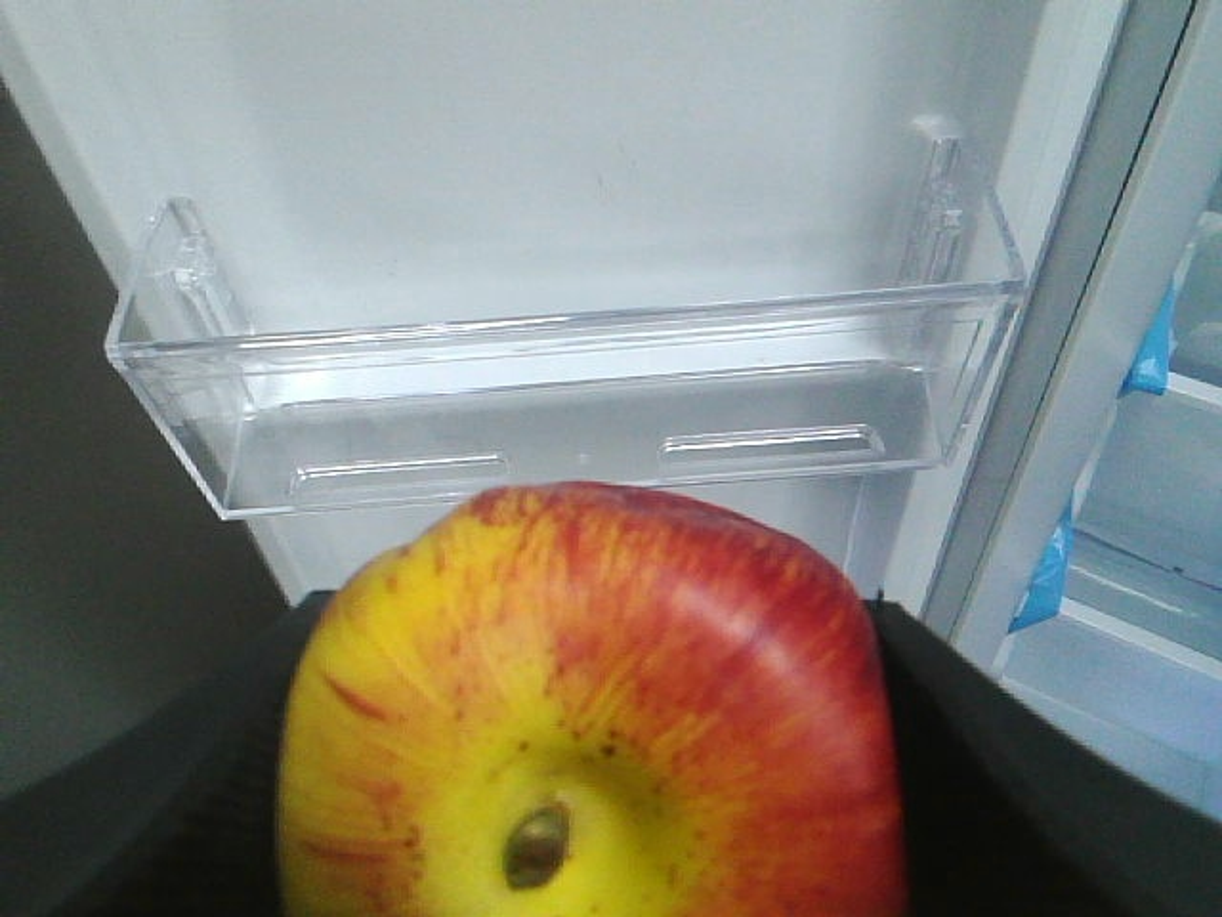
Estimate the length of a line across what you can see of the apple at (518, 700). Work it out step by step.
Physical span ≈ 5.8 cm
Edge pixels: (289, 700), (886, 700)
Apparent span = 886 - 289 = 597 px
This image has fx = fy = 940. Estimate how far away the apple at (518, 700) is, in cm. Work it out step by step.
Depth = focal length × physical span / apparent span = 940 × 5.8 / 597 = 9.1 cm
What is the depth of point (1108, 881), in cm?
6.1
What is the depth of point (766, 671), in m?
0.087
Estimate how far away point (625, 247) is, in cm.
35.0
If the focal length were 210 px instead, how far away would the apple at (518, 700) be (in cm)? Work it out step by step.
Depth = focal length × physical span / apparent span = 210 × 5.8 / 597 = 2.0 cm
